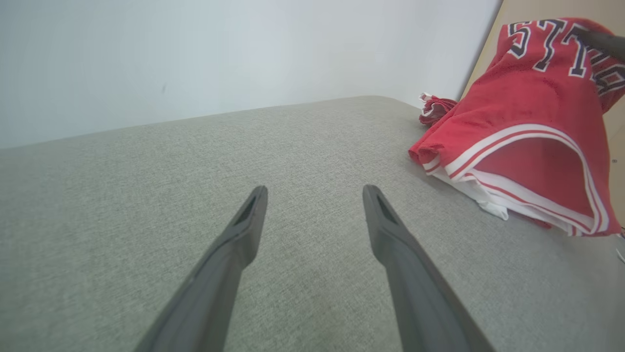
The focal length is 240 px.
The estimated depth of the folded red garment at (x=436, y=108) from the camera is thirty-six centimetres.
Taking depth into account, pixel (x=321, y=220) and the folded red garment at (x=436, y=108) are twenty-nine centimetres apart.
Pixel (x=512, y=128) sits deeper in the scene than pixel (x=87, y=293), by ten centimetres.
